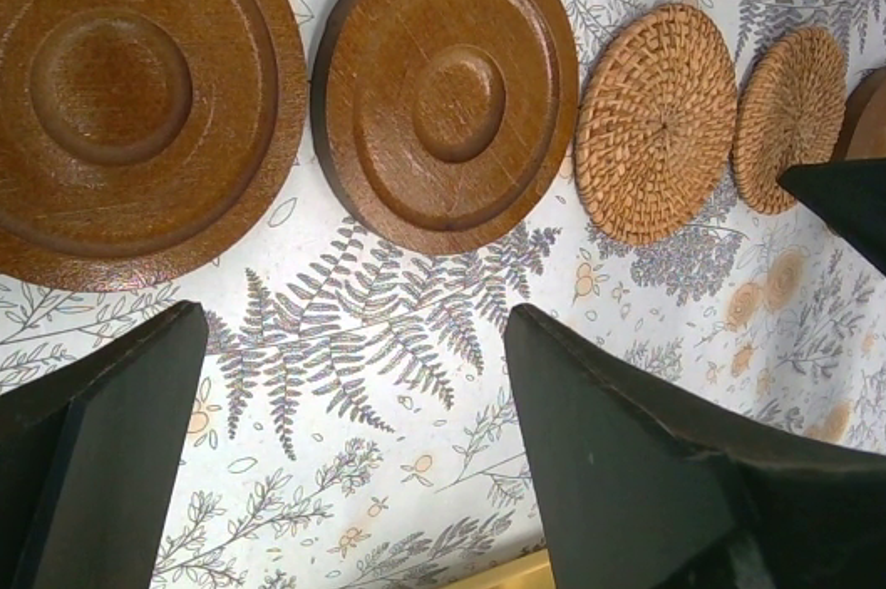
The remaining forward travel before the fingers are even with the dark wooden coaster seen at 81,66 is 6 cm.
The remaining forward travel before the fingers are even with the woven coaster seen at 660,102 is 14 cm.
Relative to the end effector, the dark wooden coaster seen at 81,66 falls on the left.
